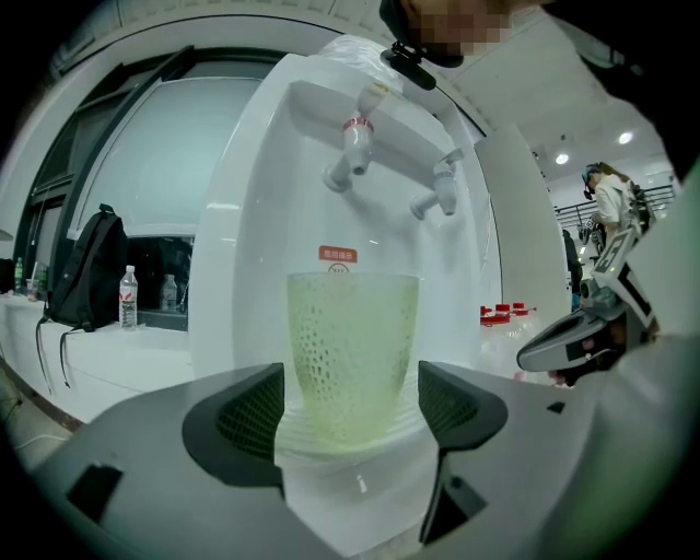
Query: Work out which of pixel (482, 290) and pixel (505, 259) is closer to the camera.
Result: pixel (505, 259)
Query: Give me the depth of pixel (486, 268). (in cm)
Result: 98.7
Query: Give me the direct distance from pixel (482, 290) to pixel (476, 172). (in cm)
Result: 95.3
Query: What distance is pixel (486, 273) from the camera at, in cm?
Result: 98.7
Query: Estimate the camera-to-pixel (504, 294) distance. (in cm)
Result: 87.2
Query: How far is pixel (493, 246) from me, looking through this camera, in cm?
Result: 93.9
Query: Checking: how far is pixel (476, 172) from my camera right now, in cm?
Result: 100.9
